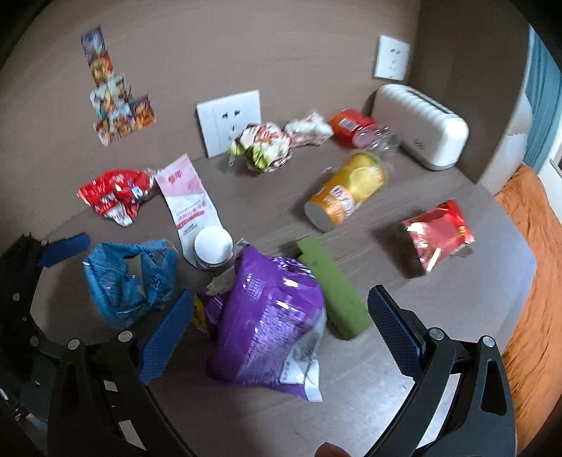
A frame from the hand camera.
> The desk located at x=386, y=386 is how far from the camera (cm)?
12.6 cm
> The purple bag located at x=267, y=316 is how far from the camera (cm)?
11.4 cm
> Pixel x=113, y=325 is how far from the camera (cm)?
10.5 cm
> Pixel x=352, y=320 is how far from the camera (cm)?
14.0 cm
